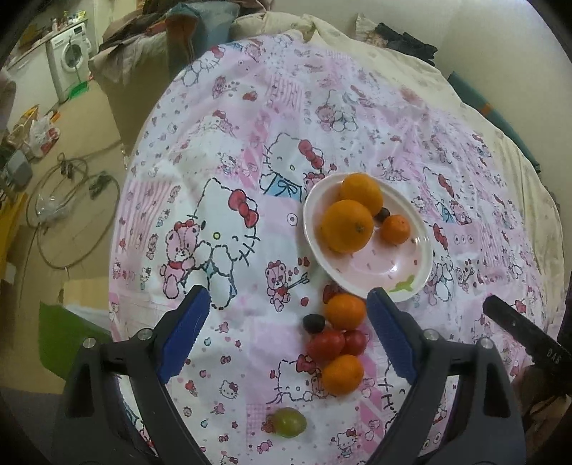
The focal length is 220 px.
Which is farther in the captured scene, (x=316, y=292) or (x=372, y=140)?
(x=372, y=140)

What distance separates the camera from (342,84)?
46.8 cm

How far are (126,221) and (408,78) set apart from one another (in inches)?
49.39

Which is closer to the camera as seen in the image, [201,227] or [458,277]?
[201,227]

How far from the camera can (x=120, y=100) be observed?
1.586 feet

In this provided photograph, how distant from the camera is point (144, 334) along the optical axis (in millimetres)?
65

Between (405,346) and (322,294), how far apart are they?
0.173 m

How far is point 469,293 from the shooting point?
0.895 ft

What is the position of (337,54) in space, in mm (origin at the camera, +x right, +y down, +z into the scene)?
(168, -584, 549)

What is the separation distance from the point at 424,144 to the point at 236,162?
45.6cm

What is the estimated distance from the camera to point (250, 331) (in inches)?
7.53

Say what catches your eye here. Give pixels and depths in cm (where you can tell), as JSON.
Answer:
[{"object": "small mandarin", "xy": [394, 229], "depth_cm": 27.5}, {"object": "dark grape", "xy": [383, 214], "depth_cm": 30.5}, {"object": "plate", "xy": [422, 258], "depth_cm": 27.1}, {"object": "green grape", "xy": [290, 422]}]

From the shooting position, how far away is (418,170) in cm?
39.0

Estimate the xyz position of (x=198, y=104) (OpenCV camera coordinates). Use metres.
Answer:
(-0.148, -0.209, 0.306)

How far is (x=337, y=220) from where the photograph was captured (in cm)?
23.7

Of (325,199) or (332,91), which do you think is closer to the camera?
(325,199)

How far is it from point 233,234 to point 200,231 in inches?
1.37

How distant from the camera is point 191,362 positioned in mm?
153
